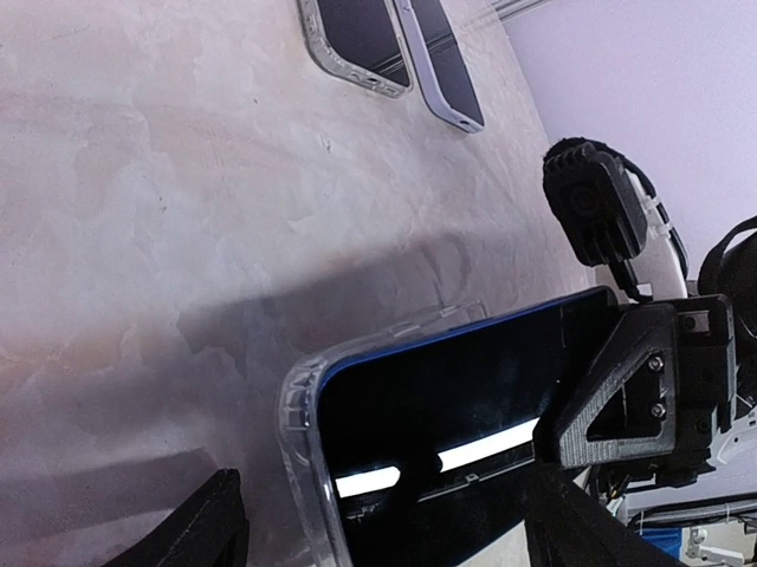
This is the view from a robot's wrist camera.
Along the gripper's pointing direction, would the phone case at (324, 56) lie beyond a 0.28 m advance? no
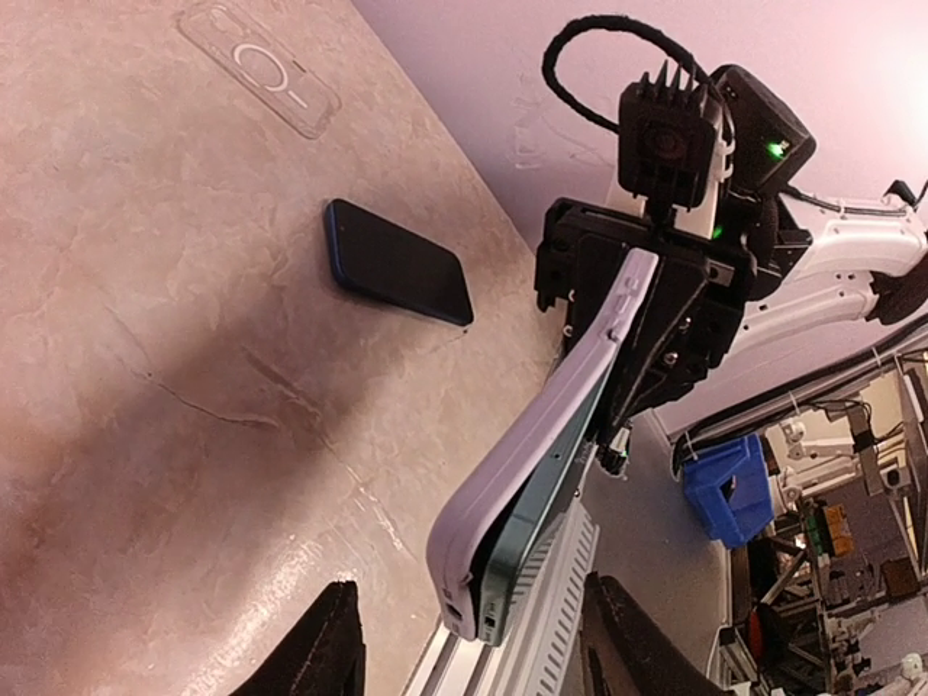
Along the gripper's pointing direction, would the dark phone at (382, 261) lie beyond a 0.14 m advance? yes
